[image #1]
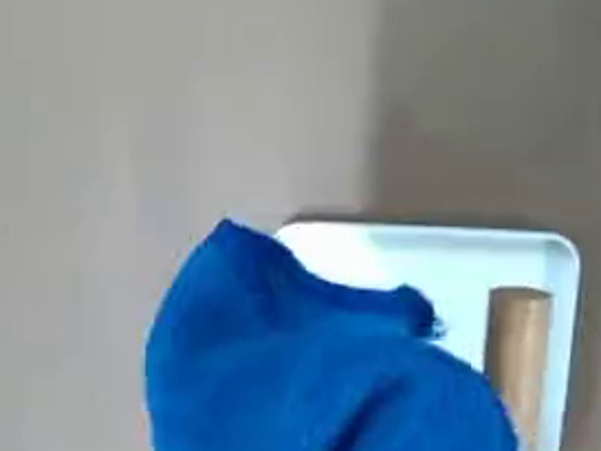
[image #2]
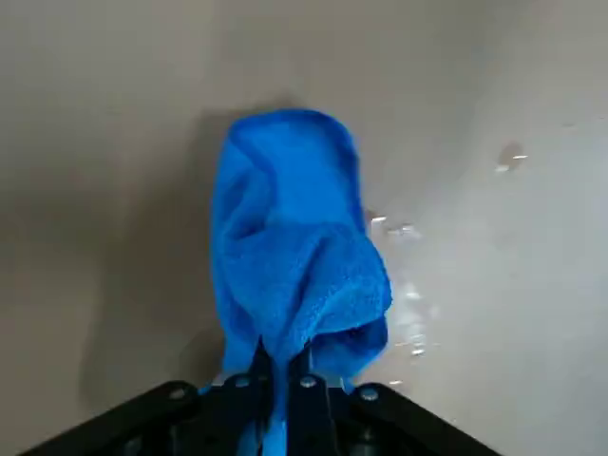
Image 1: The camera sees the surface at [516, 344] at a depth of twenty-eight centimetres.
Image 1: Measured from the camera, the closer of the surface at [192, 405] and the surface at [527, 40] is the surface at [192, 405].
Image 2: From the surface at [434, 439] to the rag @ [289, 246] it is eight centimetres.
